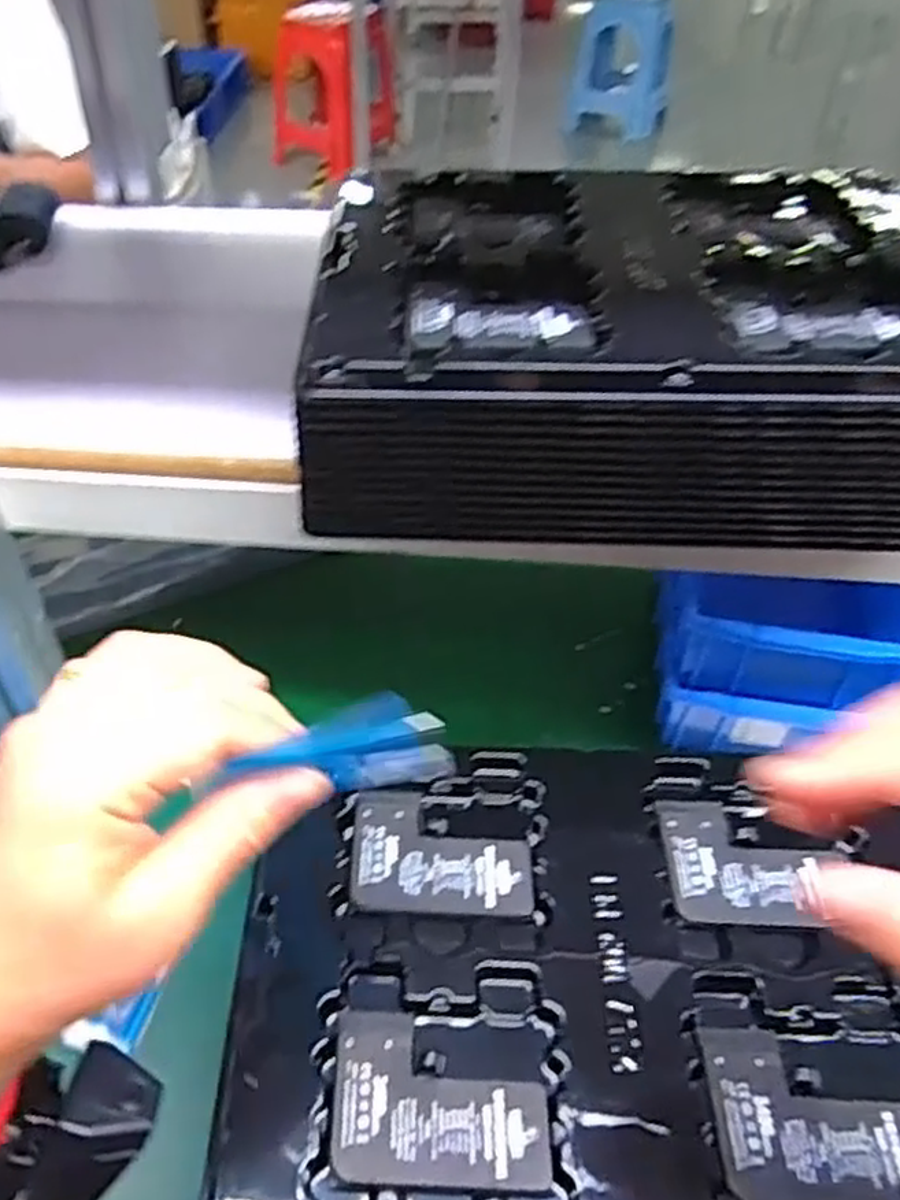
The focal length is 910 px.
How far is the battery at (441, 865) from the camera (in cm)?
40.1
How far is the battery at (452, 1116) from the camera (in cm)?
33.0
